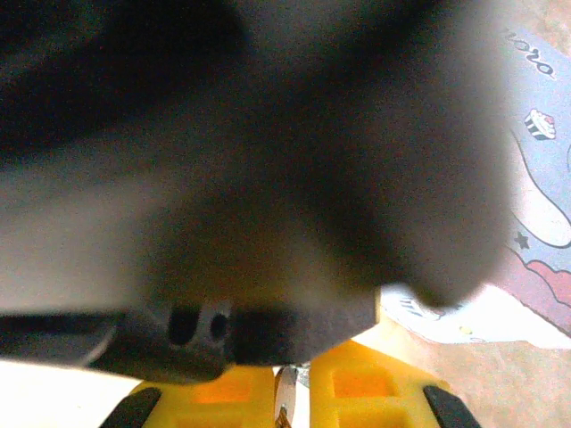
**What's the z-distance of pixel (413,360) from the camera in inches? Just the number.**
6.6

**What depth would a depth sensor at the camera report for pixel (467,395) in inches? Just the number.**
6.7

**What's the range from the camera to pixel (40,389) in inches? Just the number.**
5.0

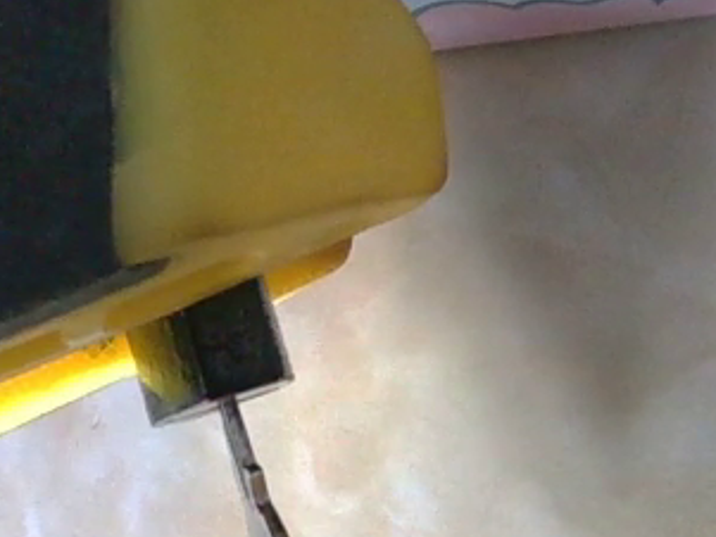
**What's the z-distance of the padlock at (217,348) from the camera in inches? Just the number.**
2.9

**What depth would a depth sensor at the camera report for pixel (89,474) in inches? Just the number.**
6.4

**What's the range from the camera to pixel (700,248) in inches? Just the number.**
3.8

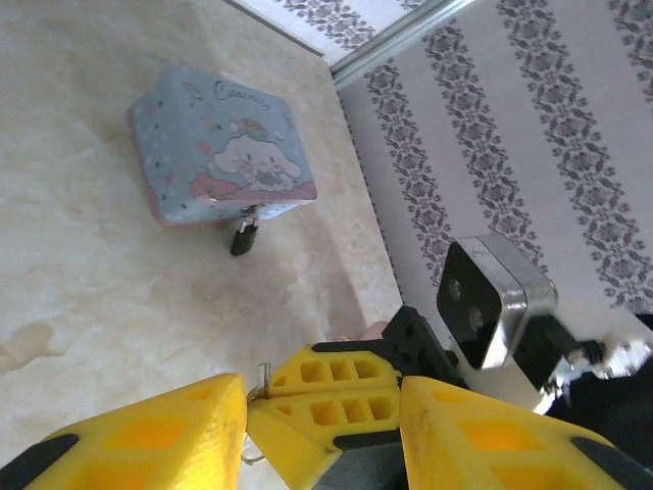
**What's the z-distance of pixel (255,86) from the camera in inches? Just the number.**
22.6

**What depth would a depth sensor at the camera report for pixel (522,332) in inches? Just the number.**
5.6

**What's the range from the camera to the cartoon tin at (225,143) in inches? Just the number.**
14.7

